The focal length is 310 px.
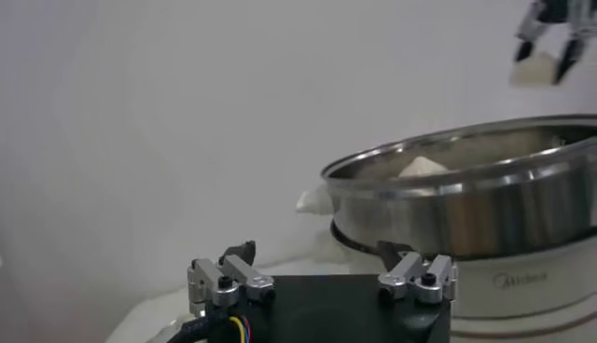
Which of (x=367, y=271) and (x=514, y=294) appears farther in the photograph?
(x=367, y=271)

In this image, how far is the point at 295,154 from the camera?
2.174ft

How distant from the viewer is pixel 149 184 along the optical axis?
629 millimetres

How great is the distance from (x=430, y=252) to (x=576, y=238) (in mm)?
104

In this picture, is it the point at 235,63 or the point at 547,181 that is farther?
the point at 235,63

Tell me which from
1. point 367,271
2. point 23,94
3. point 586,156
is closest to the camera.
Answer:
point 586,156

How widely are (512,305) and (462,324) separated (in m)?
0.042

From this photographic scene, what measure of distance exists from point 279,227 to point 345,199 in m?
0.397

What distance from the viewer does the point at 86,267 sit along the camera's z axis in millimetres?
634

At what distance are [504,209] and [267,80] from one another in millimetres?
509

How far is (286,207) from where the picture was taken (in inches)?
26.70

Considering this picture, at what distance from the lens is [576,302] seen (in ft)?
0.797

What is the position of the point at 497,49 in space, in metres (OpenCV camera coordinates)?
(0.447, -0.284, 0.684)

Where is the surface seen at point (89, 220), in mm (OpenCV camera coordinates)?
(-427, 89, 622)

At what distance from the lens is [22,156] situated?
58.7 cm

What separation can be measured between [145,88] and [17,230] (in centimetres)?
38.0

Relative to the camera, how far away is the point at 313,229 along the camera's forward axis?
2.283ft

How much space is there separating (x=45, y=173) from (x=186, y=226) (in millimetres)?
286

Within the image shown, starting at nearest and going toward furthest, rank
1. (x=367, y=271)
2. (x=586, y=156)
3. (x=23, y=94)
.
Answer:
(x=586, y=156), (x=367, y=271), (x=23, y=94)

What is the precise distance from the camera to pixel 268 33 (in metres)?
0.618

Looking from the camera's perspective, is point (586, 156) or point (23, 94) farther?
point (23, 94)

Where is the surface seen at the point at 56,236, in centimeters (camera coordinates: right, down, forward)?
(-49.0, 12.1, 61.7)

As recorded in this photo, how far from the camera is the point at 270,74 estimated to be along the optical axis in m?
0.631
